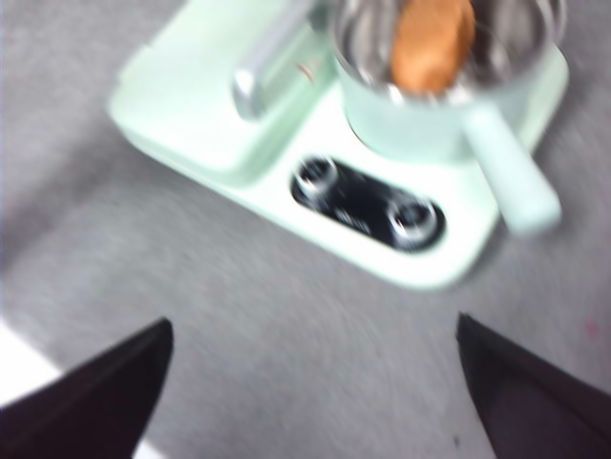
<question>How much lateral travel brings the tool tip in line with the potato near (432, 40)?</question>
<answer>right by 8 cm</answer>
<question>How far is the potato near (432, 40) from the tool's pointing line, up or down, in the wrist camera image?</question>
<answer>up by 8 cm</answer>
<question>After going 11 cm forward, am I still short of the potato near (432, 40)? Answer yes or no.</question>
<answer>yes</answer>
